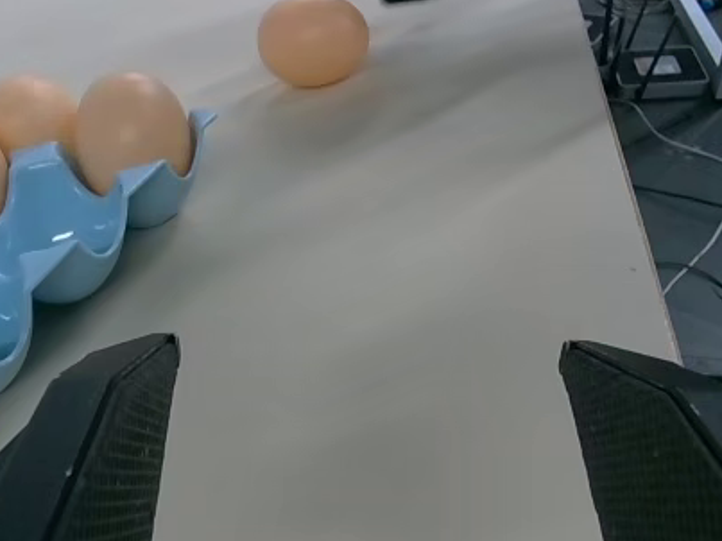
(1) Judging by depth only, is pixel <280, 81> nearer to the viewer than pixel <34, 280>?
(A) Yes (B) No
Solution: B
(2) Depth estimate for pixel <70, 531>, please.
(A) 11.3 cm (B) 6.0 cm
Solution: B
(3) Is the gap between the camera and pixel <633, 217> smaller than 50 cm?
(A) Yes (B) No
Solution: A
(4) Quick one: depth of pixel <403, 237>?
(A) 7.0 cm (B) 47.1 cm (C) 13.2 cm (D) 24.9 cm
Solution: D
(5) 14 cm: is pixel <344, 235> farther than that from the camera?
(A) No (B) Yes
Solution: B
(6) Can you tell if pixel <640, 257> is more than 50 cm away from the camera?
(A) Yes (B) No
Solution: B
(7) Find the real distance, not the image one, between pixel <70, 531> and pixel <633, 217>.
(A) 43.1 cm (B) 22.2 cm
Solution: B
